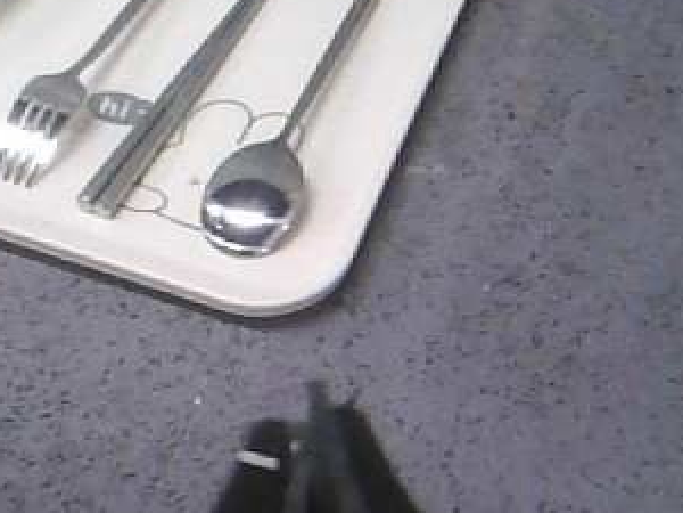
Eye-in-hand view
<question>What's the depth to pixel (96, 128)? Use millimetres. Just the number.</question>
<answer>442</answer>
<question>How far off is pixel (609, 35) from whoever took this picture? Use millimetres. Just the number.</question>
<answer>505</answer>
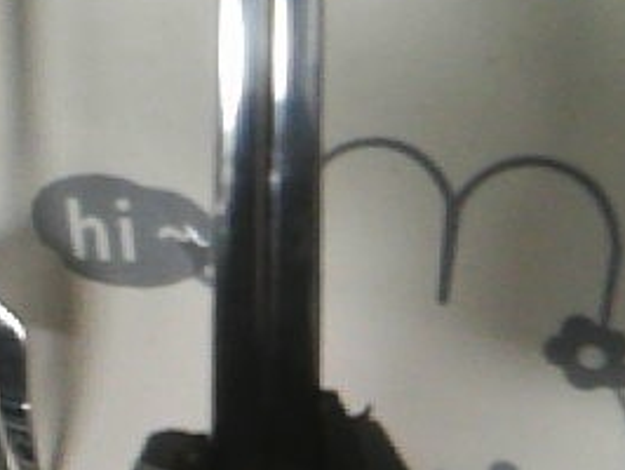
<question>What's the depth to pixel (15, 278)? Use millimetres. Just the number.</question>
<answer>189</answer>
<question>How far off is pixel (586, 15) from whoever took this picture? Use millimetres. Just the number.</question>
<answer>153</answer>
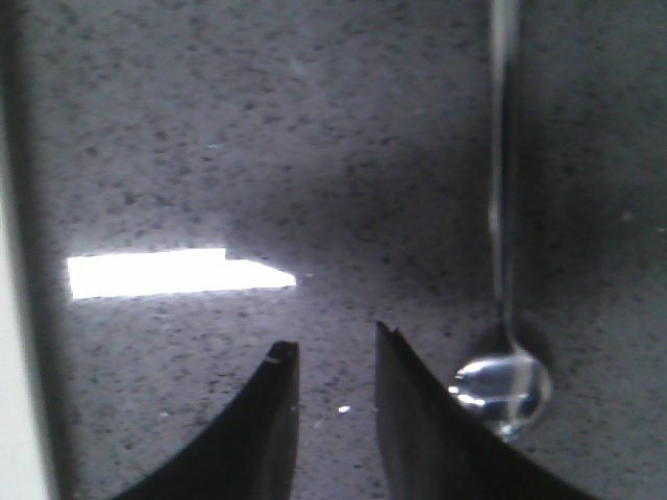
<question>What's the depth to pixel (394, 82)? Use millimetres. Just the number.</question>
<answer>171</answer>
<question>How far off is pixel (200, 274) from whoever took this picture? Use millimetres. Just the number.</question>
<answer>186</answer>
